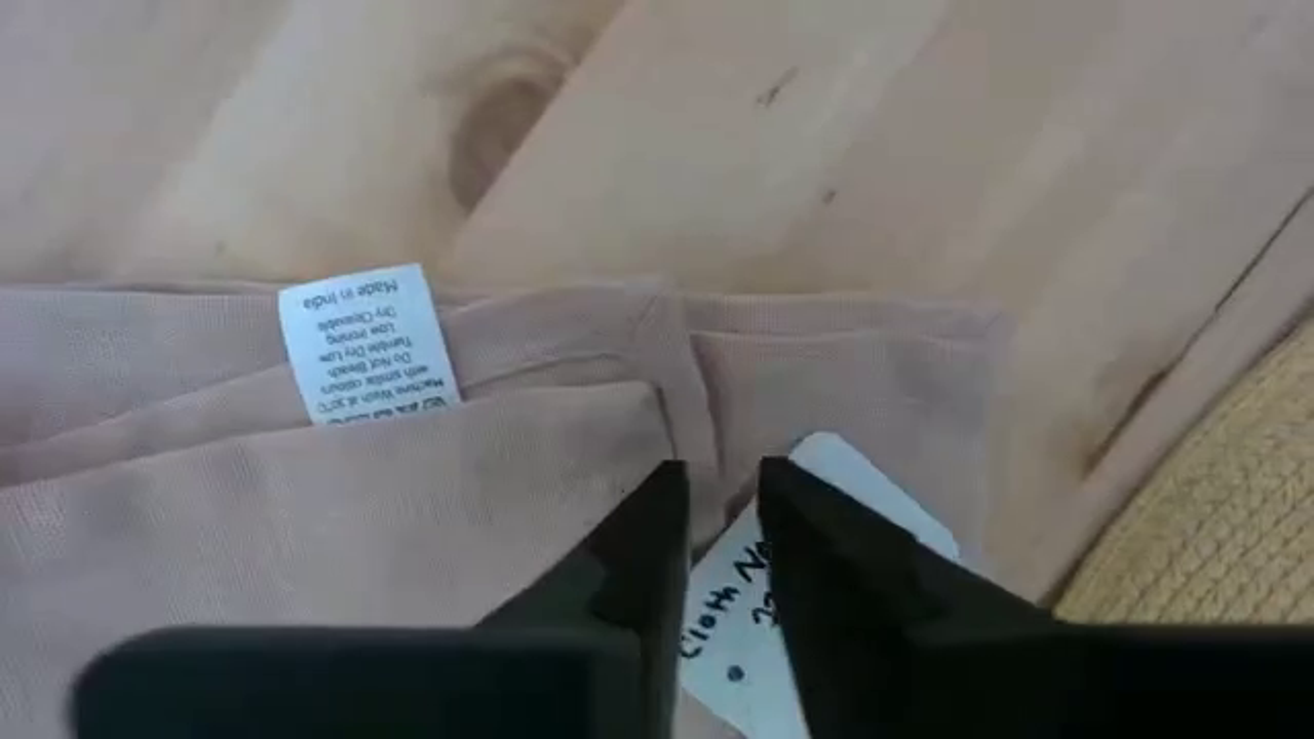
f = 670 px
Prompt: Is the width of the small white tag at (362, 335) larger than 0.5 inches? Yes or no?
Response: Yes.

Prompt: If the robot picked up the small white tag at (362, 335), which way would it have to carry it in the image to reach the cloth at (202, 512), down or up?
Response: Down.

